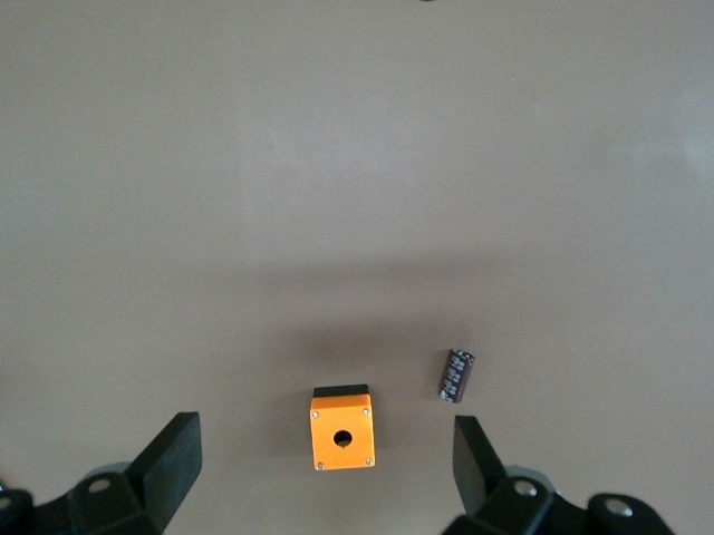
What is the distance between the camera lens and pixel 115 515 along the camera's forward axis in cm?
9.9

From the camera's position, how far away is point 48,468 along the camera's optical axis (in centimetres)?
56.4

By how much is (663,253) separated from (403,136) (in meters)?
0.362

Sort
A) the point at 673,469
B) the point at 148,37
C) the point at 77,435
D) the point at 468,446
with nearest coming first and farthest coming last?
the point at 468,446 < the point at 148,37 < the point at 77,435 < the point at 673,469

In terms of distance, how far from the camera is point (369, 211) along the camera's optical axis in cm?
52.3

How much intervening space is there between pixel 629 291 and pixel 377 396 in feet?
1.153

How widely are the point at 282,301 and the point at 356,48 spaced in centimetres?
31.1

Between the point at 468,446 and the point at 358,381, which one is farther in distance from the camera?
the point at 358,381

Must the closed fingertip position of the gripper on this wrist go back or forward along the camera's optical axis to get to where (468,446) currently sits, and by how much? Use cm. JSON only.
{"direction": "back", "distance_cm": 3.6}

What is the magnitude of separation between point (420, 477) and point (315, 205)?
39.0cm

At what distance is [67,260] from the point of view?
522 mm

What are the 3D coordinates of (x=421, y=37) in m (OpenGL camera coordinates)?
(0.070, 0.266, -0.492)

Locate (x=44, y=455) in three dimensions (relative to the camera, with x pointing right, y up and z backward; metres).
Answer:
(-0.414, -0.244, -0.561)

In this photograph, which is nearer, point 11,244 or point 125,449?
point 11,244

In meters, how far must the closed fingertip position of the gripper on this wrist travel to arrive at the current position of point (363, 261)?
0.376

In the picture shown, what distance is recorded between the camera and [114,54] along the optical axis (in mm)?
485

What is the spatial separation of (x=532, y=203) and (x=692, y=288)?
243mm

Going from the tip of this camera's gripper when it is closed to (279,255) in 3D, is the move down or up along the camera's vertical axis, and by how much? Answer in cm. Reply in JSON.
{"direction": "up", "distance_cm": 7.6}

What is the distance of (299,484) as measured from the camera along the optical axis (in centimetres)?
58.1

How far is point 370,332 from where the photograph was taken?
21.59 inches

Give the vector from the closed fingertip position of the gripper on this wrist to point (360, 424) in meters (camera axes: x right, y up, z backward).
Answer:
(0.012, -0.121, -0.340)

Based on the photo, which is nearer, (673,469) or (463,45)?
(463,45)

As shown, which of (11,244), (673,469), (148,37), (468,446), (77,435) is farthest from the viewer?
(673,469)

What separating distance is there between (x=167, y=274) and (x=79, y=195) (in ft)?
0.451

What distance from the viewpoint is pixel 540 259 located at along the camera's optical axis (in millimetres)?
539

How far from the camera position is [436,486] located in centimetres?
58.7

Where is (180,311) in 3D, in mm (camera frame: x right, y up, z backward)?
(-224, -53, -536)
